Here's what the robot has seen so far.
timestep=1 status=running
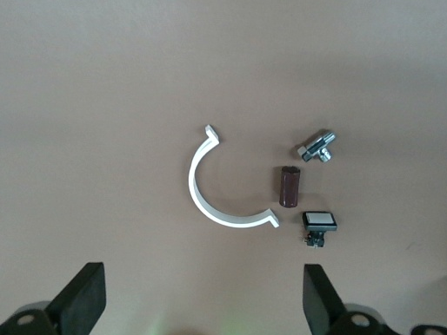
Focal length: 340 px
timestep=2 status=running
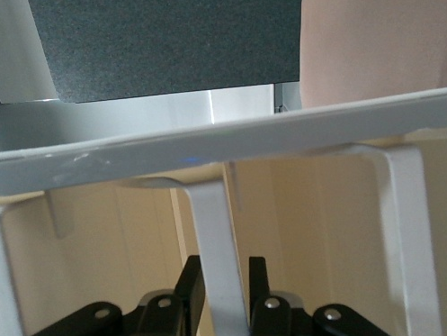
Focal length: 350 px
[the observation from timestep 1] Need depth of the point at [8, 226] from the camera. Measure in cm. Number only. 59.2
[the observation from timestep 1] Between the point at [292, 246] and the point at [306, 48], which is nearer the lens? point at [306, 48]
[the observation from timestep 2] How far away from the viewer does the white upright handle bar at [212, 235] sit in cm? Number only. 11.3
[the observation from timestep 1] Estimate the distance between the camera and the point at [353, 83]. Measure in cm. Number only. 48.7
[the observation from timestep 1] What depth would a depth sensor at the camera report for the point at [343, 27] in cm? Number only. 45.8
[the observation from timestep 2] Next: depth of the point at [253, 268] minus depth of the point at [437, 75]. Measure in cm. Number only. -7.7
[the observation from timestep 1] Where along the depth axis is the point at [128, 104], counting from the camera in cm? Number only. 50.5
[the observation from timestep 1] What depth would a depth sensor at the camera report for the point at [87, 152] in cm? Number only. 53.6
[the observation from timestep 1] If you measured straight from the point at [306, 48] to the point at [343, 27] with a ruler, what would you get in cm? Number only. 5.8
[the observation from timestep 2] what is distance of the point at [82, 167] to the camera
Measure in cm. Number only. 10.8
